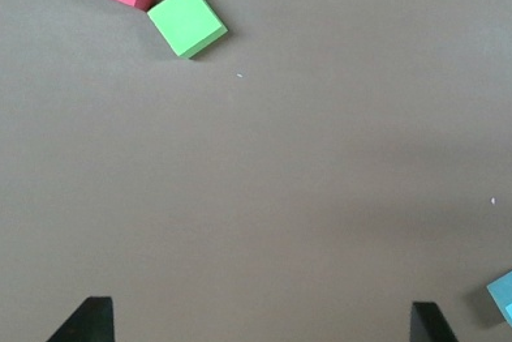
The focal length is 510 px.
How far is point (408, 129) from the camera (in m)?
0.64
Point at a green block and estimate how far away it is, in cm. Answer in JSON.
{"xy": [184, 18], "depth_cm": 56.1}
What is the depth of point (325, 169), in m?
0.65
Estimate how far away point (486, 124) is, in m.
0.64
